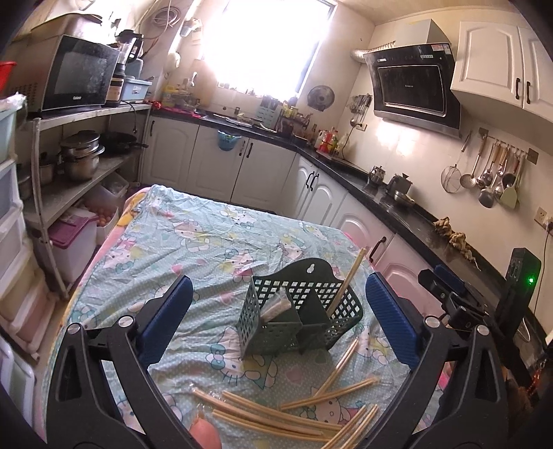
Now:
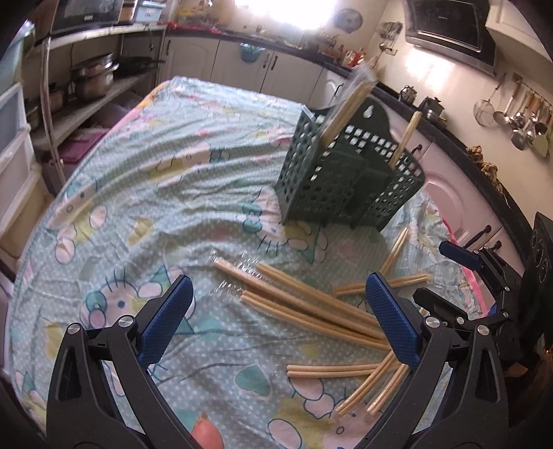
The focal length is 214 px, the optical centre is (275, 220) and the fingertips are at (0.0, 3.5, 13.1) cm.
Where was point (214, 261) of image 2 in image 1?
[192, 390]
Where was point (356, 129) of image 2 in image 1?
[300, 283]
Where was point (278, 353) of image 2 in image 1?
[238, 445]
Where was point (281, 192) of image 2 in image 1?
[240, 334]
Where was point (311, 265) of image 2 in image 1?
[262, 390]
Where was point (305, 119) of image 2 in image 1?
[252, 291]
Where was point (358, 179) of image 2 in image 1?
[298, 331]
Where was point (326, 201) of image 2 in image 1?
[273, 344]
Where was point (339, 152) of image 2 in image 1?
[277, 323]
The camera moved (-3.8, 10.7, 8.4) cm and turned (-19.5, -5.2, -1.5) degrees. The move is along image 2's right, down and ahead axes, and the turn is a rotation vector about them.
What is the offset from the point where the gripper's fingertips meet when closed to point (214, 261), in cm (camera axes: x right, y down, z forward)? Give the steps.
Match in image 1: (192, 390)
Lens distortion: too large to triangulate
Estimated depth ≈ 19.4 cm
Right of the camera ≈ -5.8 cm
Down from the camera ≈ 3.9 cm
From the fingertips = (right, down, depth) − fingertips = (-5.8, 3.9, 19.4) − (0.0, 3.5, 13.1) = (-5.8, 0.4, 6.3) cm
Would closing now pinch that exact spot? no
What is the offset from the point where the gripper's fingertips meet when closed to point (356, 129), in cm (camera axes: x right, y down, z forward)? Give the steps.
Match in image 1: (300, 283)
Lens distortion: too large to triangulate
Estimated depth ≈ 25.0 cm
Right of the camera ≈ 10.6 cm
Down from the camera ≈ -12.0 cm
From the fingertips = (right, down, depth) − fingertips = (10.6, -12.0, 25.0) − (0.0, 3.5, 13.1) = (10.6, -15.5, 11.9) cm
Would closing now pinch that exact spot? no
